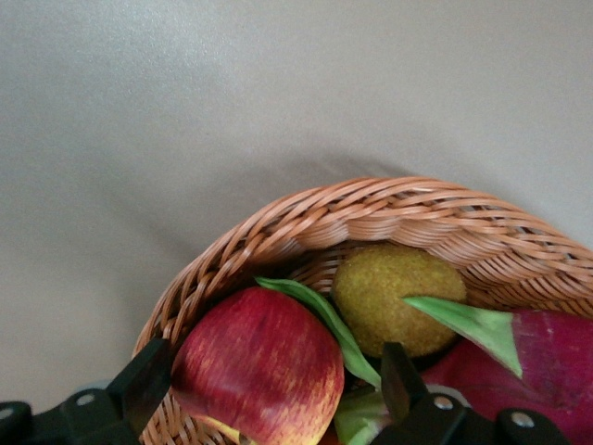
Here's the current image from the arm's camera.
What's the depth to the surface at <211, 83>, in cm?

20.5

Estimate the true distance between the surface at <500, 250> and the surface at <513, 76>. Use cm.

11.2

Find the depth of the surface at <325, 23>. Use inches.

7.9

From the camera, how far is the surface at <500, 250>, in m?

0.165

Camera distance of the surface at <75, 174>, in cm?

21.1

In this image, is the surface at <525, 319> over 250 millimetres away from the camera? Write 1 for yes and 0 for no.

0

